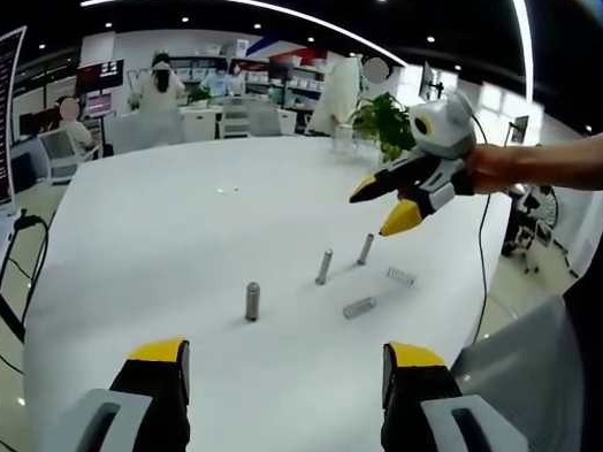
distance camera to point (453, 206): 79.0cm
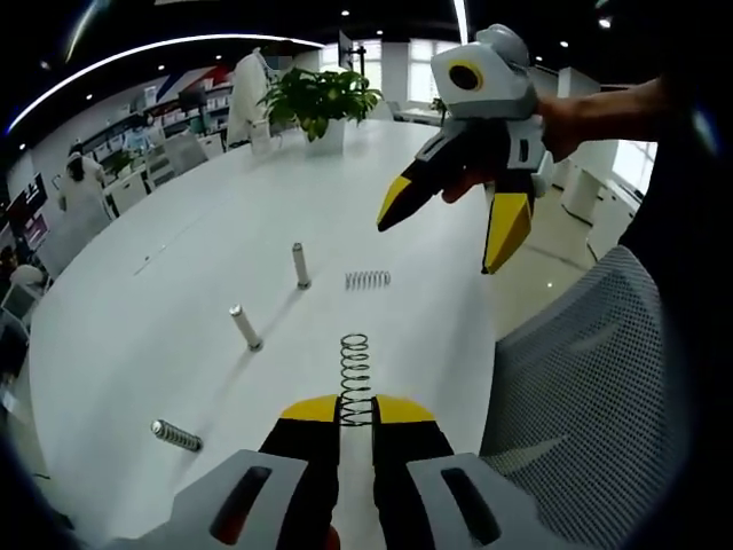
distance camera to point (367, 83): 56.1cm
